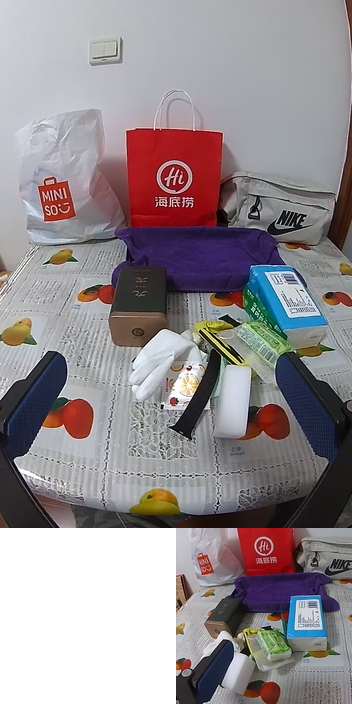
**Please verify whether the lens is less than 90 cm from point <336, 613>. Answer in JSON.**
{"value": true}

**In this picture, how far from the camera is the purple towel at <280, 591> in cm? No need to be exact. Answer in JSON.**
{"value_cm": 57}

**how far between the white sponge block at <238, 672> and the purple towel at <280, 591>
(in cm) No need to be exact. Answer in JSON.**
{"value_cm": 38}

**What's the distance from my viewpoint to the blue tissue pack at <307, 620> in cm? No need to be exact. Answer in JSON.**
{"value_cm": 35}

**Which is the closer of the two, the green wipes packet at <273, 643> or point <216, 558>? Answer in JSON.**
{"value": "green wipes packet at <273, 643>"}

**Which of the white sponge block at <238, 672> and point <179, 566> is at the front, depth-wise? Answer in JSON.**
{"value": "white sponge block at <238, 672>"}

